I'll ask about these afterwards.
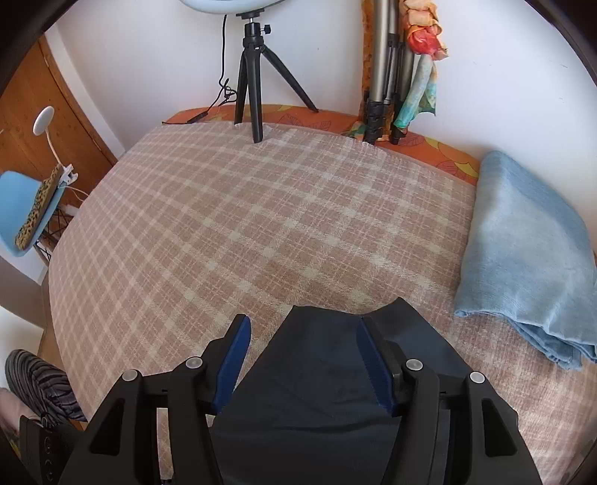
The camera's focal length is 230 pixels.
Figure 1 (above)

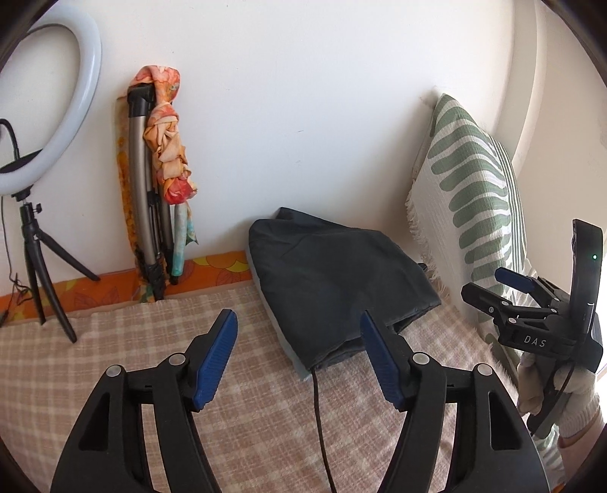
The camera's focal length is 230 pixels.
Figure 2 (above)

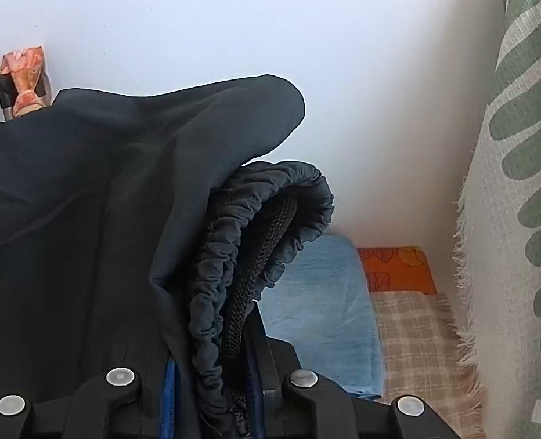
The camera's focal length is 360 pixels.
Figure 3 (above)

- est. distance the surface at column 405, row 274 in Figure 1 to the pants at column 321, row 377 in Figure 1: 4.6 in
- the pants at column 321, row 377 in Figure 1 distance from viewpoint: 6.4 in
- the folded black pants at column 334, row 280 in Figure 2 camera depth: 13.0 in
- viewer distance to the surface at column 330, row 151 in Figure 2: 15.6 in
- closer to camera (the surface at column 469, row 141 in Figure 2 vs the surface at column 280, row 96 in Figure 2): the surface at column 280, row 96 in Figure 2
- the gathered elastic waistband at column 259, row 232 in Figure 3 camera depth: 4.3 in
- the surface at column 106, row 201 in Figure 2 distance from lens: 10.1 in
